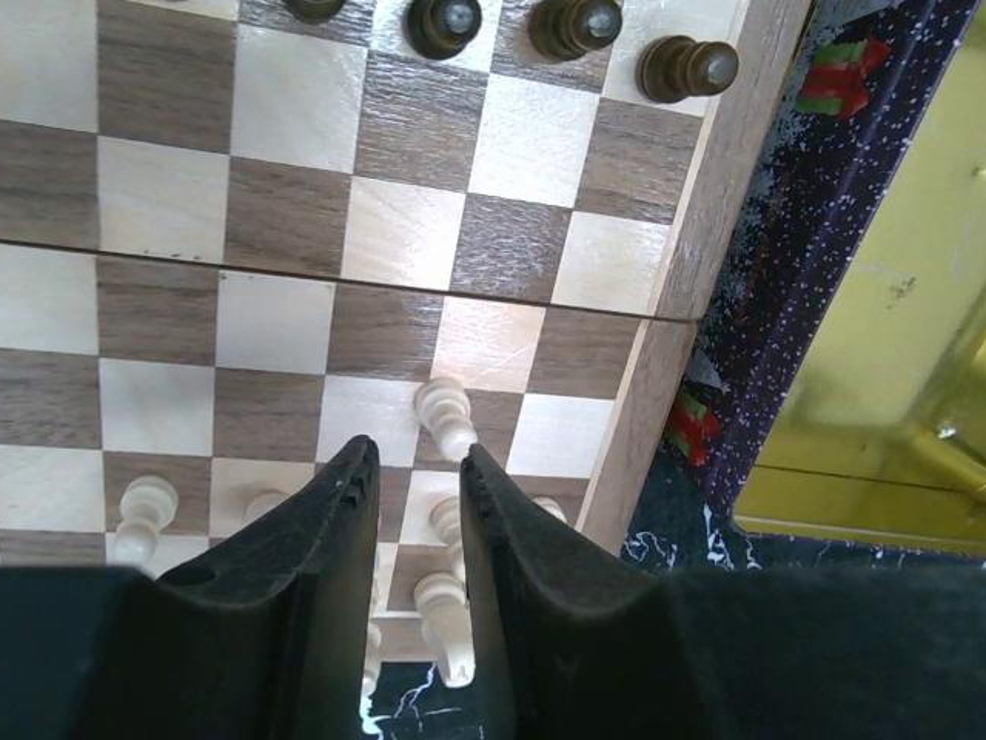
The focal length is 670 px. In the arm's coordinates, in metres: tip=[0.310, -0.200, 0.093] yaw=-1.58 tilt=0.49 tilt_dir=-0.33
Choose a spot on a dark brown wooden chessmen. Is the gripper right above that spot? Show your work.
Dark brown wooden chessmen: pixel (686, 68)
Spot straight below the gripper: (389, 369)
Error right in the image ~ 0.067 m
Error up in the image ~ 0.081 m
Image right, in the arm's axes = (cos(yaw), sin(yaw)) = (cos(-1.58), sin(-1.58)) = (-0.009, -1.000)
Image up, in the arm's axes = (-sin(yaw), cos(yaw)) = (1.000, -0.009)
Move = error right * image right + error up * image up = 0.067 * (-0.009, -1.000) + 0.081 * (1.000, -0.009) = (0.080, -0.068) m
Target = tip + move = (0.310, -0.200) + (0.080, -0.068) = (0.390, -0.268) m
Length of the move = sqrt(0.080**2 + (-0.068)**2) = 0.105 m
Lined up (within 0.02 m)? 0.105 >= 0.02, so no
